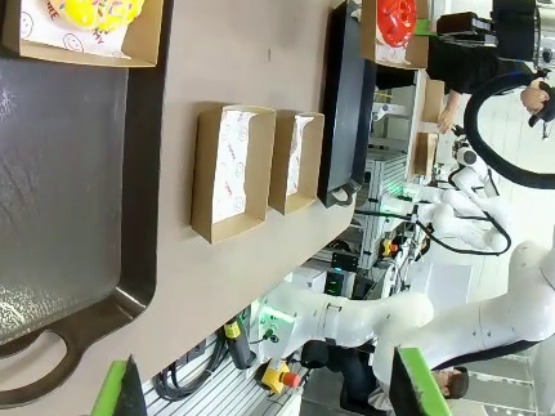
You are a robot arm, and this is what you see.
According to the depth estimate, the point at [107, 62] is 300 millimeters from the camera.
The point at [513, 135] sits 4391 millimeters from the camera.
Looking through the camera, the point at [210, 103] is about 495 millimeters away.
